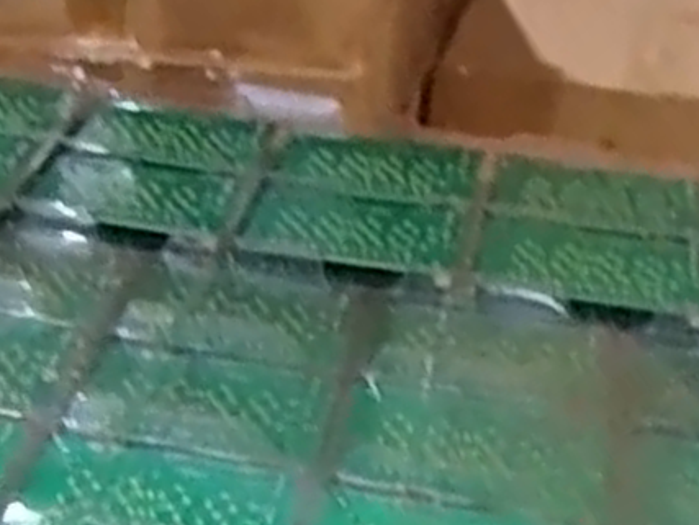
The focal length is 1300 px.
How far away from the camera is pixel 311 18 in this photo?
122.3 centimetres

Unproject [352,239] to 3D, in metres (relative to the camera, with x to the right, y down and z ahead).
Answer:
(0.001, -0.011, 0.653)

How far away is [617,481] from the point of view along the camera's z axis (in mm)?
529

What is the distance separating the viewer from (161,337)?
0.589 metres

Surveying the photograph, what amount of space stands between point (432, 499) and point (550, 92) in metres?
1.251

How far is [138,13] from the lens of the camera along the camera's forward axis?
120.8 cm

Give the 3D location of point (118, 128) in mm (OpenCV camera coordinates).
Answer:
(-131, -76, 733)

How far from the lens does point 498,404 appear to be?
1.864 feet

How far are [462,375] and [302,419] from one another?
0.077m

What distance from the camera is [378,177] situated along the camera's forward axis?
0.701 m

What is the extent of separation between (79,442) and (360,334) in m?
0.146

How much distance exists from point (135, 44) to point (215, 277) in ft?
2.156

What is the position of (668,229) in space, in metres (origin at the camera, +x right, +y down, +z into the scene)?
(0.158, -0.015, 0.683)

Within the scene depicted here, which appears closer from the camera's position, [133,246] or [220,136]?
[133,246]

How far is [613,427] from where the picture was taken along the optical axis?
56.0 centimetres

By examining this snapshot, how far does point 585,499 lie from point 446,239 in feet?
0.600

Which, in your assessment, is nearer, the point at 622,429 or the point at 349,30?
the point at 622,429

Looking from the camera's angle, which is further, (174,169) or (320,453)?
(174,169)

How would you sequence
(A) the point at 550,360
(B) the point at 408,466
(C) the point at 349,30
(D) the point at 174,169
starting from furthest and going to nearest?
(C) the point at 349,30 → (D) the point at 174,169 → (A) the point at 550,360 → (B) the point at 408,466

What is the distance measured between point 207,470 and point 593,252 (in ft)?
0.785

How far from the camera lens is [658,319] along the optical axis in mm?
618

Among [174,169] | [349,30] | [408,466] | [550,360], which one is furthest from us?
[349,30]

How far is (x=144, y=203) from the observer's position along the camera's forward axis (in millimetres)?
669
